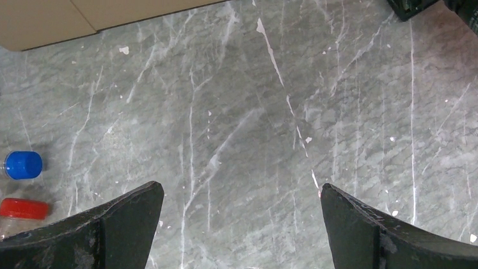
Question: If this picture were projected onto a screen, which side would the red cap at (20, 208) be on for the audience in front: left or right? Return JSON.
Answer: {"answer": "left"}

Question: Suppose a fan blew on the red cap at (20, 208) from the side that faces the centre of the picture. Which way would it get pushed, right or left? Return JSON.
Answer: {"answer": "left"}

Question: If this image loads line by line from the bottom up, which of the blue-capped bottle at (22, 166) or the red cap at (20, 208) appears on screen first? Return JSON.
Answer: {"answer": "the red cap"}

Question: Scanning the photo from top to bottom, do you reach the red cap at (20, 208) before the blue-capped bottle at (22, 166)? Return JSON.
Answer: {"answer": "no"}

